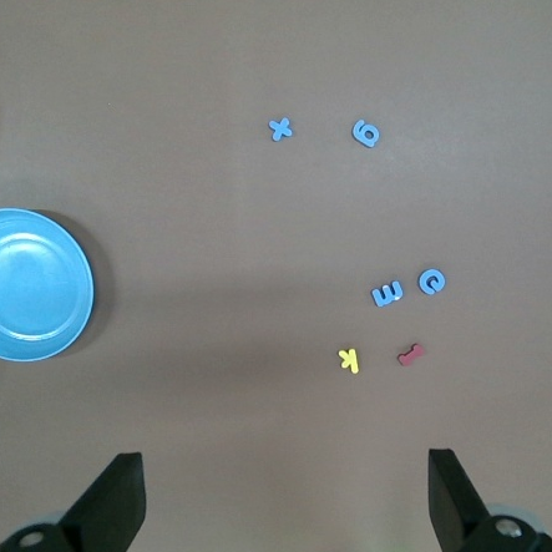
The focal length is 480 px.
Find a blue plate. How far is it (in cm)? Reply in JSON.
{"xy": [14, 274], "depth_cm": 62.4}
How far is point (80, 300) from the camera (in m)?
0.625
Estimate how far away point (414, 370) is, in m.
0.647
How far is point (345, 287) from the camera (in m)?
0.631
